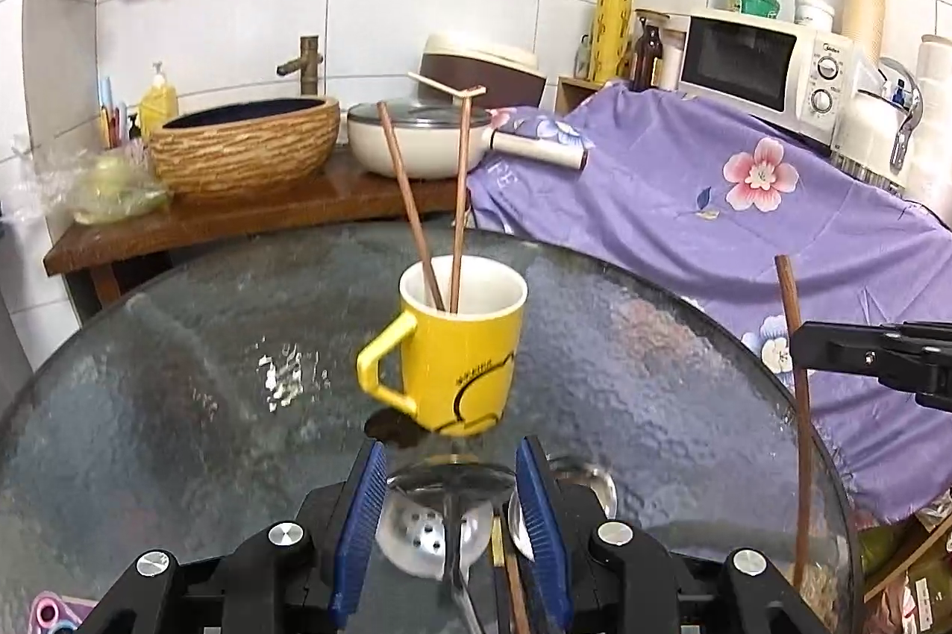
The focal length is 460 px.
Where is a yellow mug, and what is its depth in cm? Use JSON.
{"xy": [458, 343], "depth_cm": 27.8}
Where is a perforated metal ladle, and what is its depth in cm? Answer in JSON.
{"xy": [428, 529], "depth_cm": 23.9}
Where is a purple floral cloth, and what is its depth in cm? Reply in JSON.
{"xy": [715, 216], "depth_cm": 74.9}
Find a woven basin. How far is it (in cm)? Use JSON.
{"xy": [245, 142], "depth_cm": 63.3}
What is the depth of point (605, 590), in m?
0.064
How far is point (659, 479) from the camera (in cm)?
29.8
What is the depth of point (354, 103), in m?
1.053
